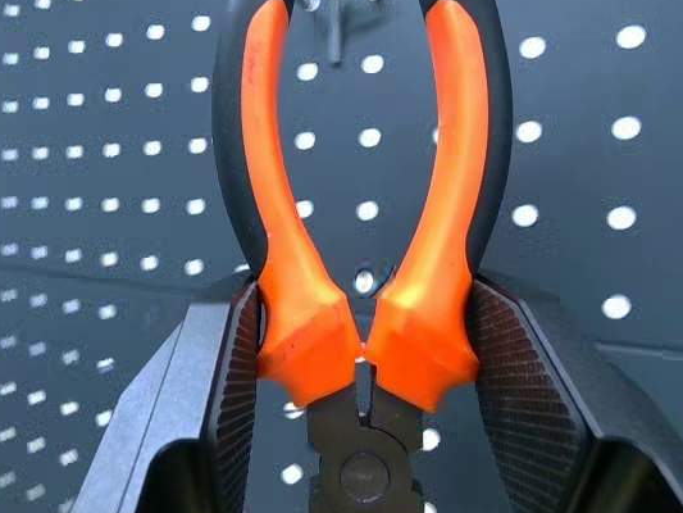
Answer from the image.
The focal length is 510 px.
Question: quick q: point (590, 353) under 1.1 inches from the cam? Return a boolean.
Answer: false

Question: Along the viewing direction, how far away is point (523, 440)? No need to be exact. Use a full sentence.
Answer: Along the camera's viewing axis, point (523, 440) is 3 inches out.

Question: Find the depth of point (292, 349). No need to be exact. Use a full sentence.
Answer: From the viewpoint of this photo, point (292, 349) is 3 inches away.

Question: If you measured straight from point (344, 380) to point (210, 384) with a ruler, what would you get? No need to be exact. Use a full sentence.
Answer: Measured in 3D, the distance from point (344, 380) to point (210, 384) is 1 inch.

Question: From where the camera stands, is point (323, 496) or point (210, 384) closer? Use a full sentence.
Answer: Of point (323, 496) and point (210, 384), the camera is closer to point (210, 384).

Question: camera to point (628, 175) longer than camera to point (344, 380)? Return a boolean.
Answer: true

